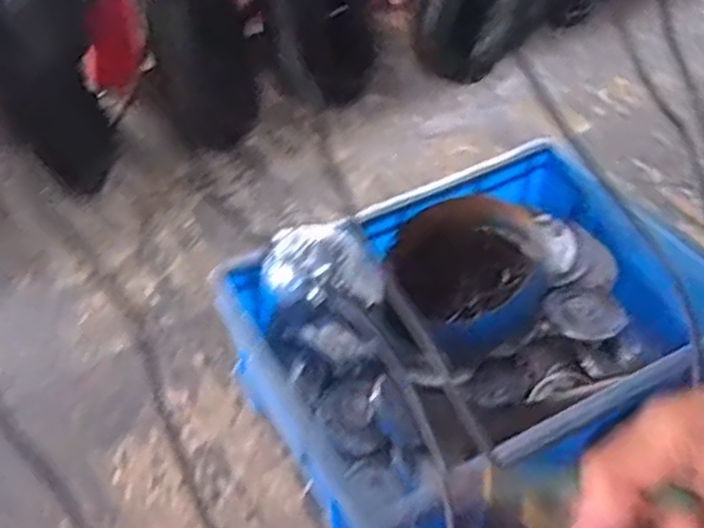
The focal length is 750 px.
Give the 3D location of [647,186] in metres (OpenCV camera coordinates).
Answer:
(0.383, -0.100, 0.996)

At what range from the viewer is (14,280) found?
86.4 centimetres

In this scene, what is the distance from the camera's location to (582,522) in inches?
11.03

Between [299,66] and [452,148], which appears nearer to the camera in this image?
[299,66]

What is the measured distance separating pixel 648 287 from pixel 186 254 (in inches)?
20.63

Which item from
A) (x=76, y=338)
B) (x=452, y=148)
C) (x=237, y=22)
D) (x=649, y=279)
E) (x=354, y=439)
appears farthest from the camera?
(x=452, y=148)

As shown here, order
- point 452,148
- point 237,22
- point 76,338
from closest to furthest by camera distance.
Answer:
point 237,22 < point 76,338 < point 452,148

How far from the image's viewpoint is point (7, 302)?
85.0cm

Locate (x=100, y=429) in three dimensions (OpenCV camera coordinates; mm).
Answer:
(-254, 167, 744)

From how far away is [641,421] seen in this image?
0.286 meters

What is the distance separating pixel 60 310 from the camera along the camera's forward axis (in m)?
0.853

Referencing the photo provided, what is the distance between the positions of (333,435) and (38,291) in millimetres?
420

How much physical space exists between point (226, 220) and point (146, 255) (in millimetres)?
114

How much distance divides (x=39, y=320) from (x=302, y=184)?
37.1 cm

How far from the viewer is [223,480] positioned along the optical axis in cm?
69.2

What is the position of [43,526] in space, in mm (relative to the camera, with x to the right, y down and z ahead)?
(-279, 237, 660)

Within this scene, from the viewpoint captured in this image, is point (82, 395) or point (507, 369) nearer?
point (507, 369)

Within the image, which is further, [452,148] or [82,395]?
[452,148]

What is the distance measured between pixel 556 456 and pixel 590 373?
16.0cm

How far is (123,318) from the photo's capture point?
2.770 ft

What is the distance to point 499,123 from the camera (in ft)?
3.524

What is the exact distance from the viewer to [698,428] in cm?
27.8

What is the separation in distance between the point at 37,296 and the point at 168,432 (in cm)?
25.8
